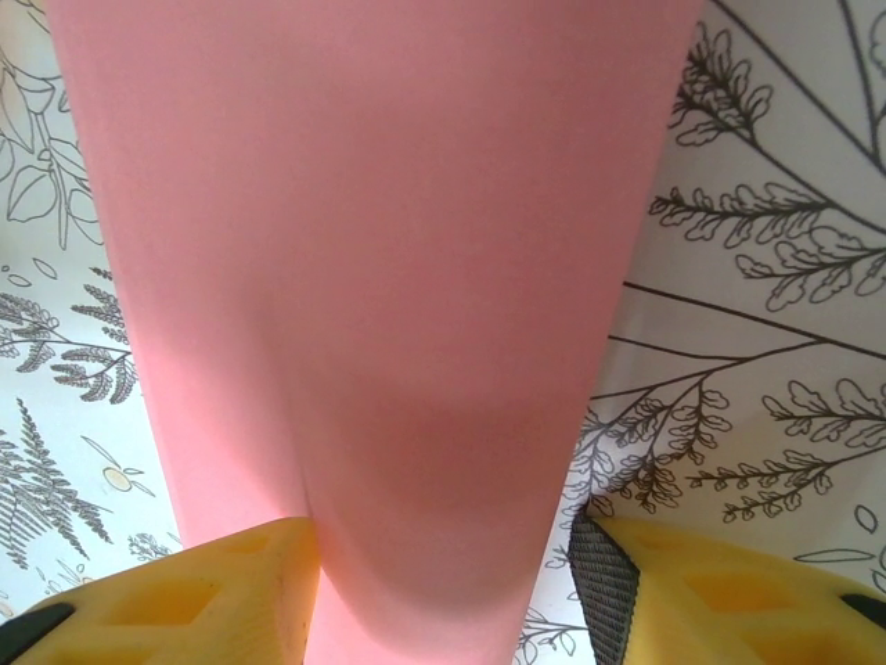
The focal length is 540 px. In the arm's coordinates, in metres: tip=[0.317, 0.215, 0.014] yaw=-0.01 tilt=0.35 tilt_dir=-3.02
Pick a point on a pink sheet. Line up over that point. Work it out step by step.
Pink sheet: at (370, 207)
Where the gripper would land: (453, 538)
Offset right in the picture ~ -0.011 m
Offset up in the picture ~ 0.057 m
Picture right, in the arm's axes = (cos(yaw), sin(yaw)) = (cos(-0.01), sin(-0.01)) = (1.000, -0.010)
Picture up, in the arm's axes = (-sin(yaw), cos(yaw)) = (0.010, 1.000)
Move = offset right * picture right + offset up * picture up = -0.011 * (1.000, -0.010) + 0.057 * (0.010, 1.000) = (-0.010, 0.057) m
New position = tip + move = (0.317, 0.215) + (-0.010, 0.057) = (0.307, 0.272) m
Length of the move = sqrt((-0.010)**2 + 0.057**2) = 0.058 m
Lined up to begin with (within 0.02 m)? 0.058 >= 0.02, so no
